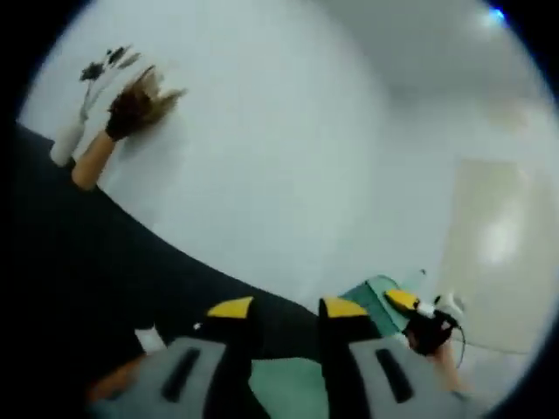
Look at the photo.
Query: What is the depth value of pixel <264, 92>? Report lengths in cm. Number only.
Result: 57.0
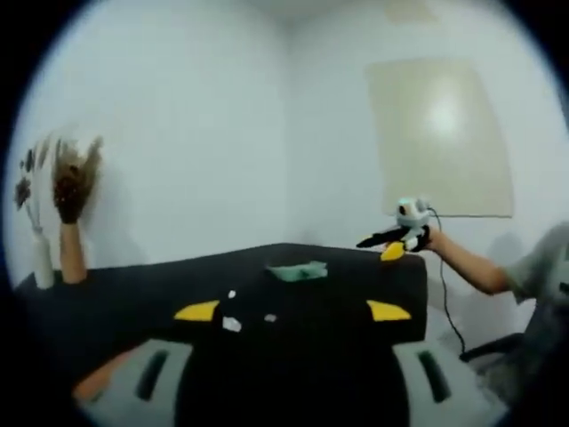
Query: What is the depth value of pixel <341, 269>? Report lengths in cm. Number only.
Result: 50.3
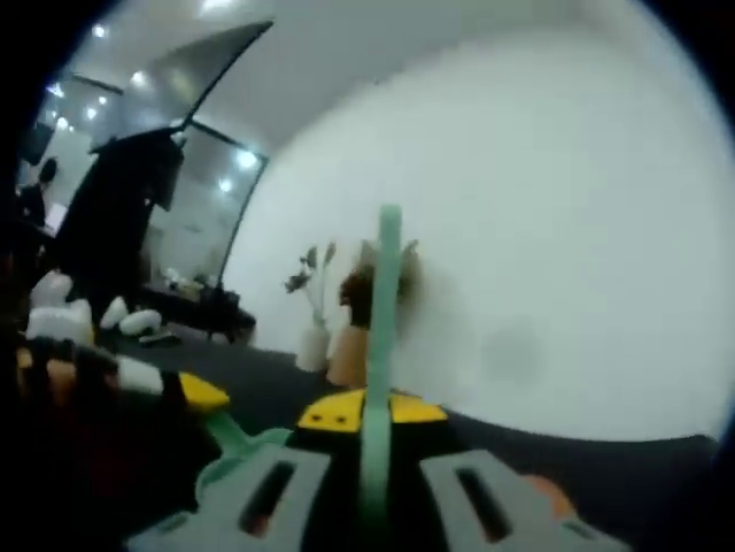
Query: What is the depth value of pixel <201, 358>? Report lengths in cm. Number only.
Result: 35.9
